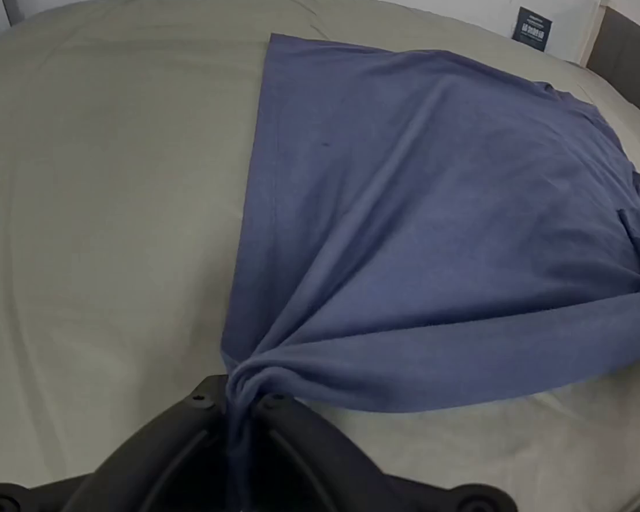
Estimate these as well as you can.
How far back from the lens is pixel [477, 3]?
865 mm
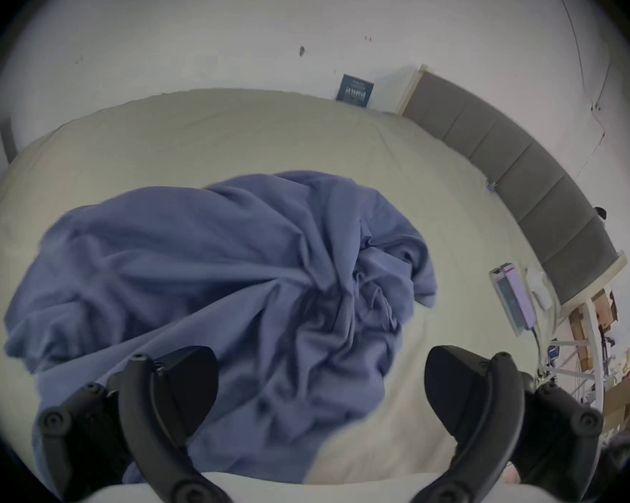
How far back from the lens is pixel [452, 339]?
213 mm
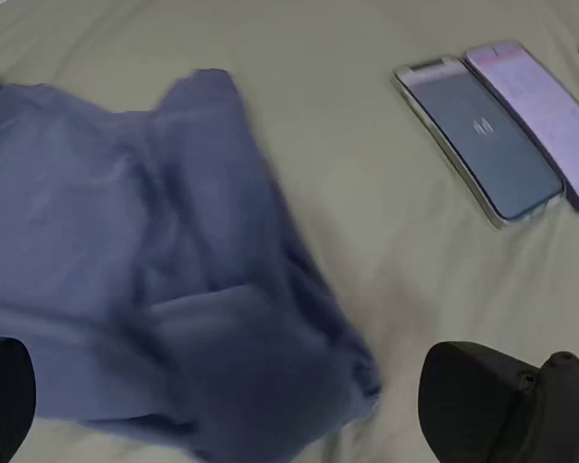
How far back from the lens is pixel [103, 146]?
218 mm
